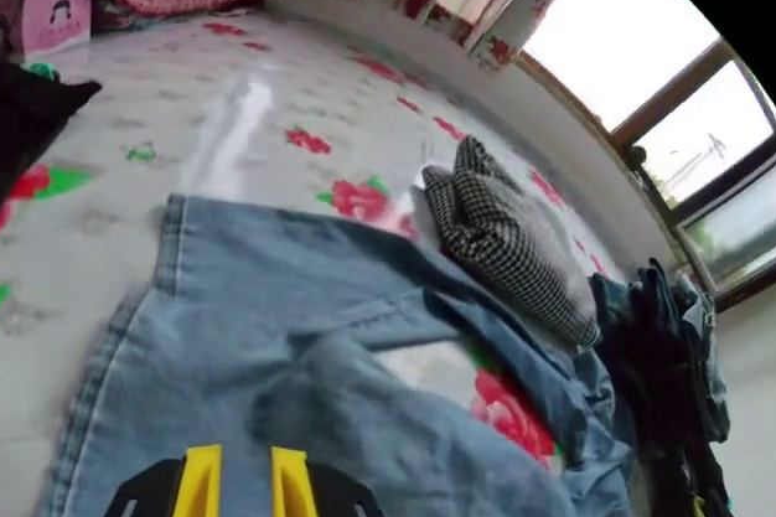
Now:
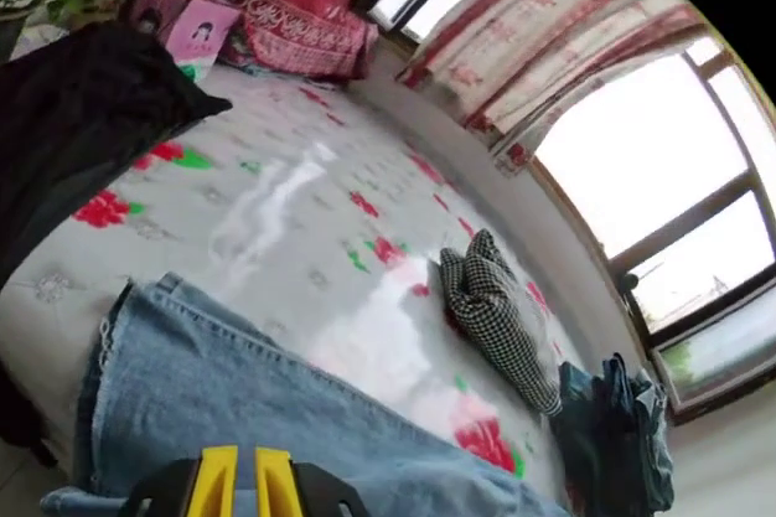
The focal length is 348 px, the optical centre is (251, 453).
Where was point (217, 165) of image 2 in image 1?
[97, 172]
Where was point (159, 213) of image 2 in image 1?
[27, 288]
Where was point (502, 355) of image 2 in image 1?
[523, 295]
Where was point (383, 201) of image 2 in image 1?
[335, 127]
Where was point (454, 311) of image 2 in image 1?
[454, 253]
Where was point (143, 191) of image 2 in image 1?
[5, 262]
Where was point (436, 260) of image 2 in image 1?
[420, 185]
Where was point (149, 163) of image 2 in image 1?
[7, 214]
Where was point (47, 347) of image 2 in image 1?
out of view
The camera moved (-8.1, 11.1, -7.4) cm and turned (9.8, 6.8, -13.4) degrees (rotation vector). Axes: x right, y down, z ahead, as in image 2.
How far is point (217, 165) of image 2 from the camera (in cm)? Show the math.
In image 1: (97, 172)
Lens distortion: too large to triangulate
Depth: about 37.3 cm
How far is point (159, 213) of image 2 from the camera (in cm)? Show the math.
In image 1: (27, 288)
Lens distortion: too large to triangulate
Depth: about 30.3 cm
